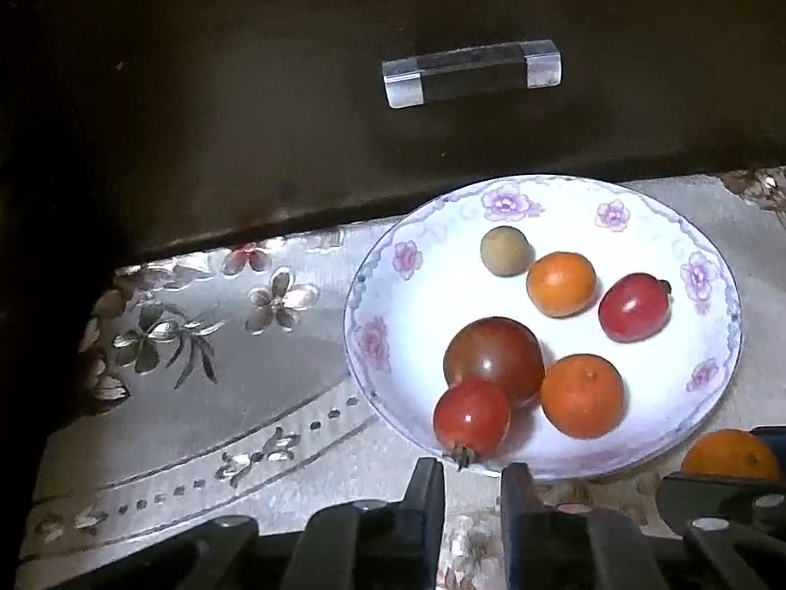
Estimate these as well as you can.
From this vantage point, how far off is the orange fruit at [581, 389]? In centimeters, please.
24.7
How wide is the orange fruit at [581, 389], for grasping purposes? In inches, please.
1.4
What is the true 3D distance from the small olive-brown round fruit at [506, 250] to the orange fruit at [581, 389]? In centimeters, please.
9.6
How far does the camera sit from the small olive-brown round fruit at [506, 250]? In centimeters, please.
31.4
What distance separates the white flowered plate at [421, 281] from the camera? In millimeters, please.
318
